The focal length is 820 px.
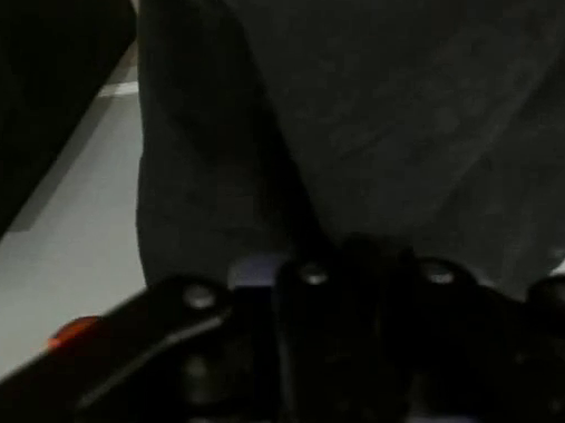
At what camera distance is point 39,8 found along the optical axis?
4.239 feet

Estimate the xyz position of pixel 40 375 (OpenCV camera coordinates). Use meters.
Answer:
(-0.031, 0.021, 0.101)

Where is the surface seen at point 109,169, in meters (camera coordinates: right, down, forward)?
(-0.320, -0.077, 1.481)

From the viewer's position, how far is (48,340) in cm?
116.2

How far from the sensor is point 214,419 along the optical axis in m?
0.125

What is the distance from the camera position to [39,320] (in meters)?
1.200

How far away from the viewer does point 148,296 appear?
12.0cm

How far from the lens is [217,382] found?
123 millimetres

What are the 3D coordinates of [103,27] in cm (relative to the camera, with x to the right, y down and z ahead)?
(-33.5, -34.4, 148.2)

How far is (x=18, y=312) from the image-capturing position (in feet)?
4.022

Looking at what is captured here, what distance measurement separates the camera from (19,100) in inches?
48.45

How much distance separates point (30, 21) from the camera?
1.264 metres
